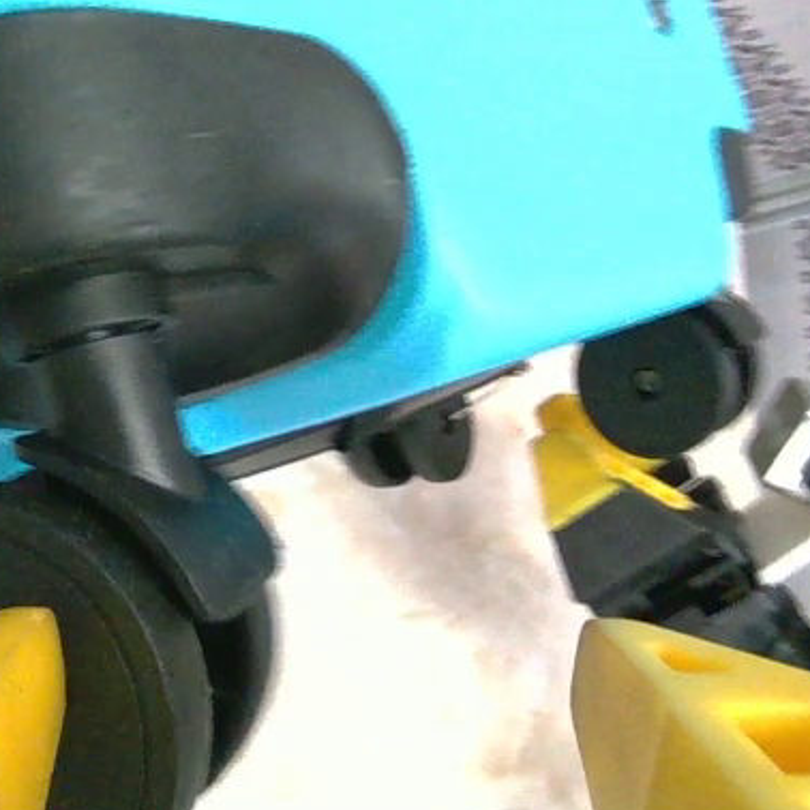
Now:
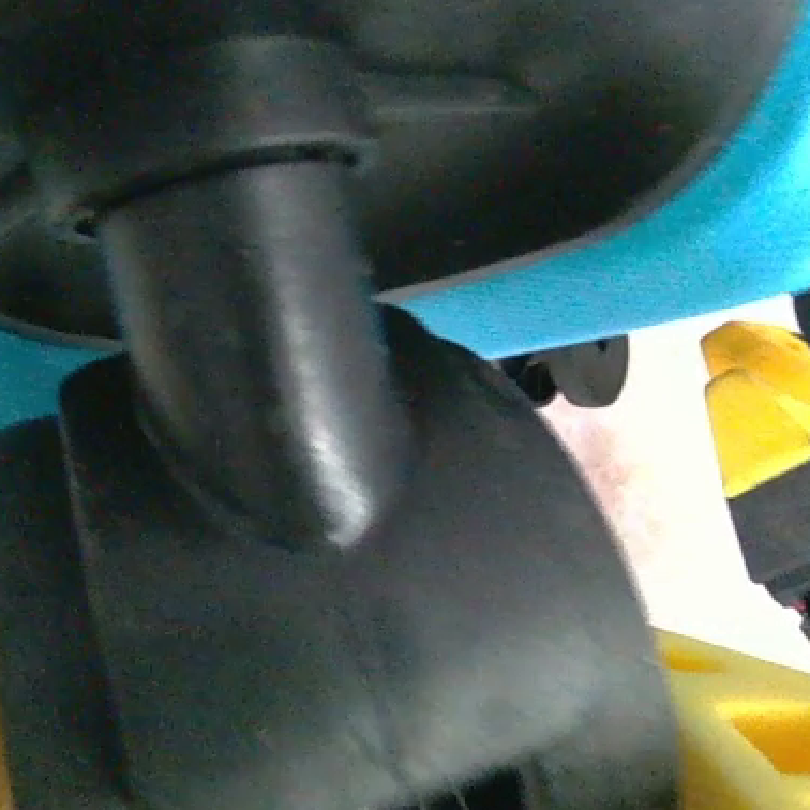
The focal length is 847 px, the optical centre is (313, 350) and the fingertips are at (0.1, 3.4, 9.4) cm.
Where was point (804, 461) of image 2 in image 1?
[605, 498]
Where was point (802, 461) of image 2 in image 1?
[603, 499]
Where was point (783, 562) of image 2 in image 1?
[600, 583]
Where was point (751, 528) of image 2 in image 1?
[571, 554]
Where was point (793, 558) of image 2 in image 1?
[607, 579]
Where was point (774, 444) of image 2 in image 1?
[582, 486]
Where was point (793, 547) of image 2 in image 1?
[605, 569]
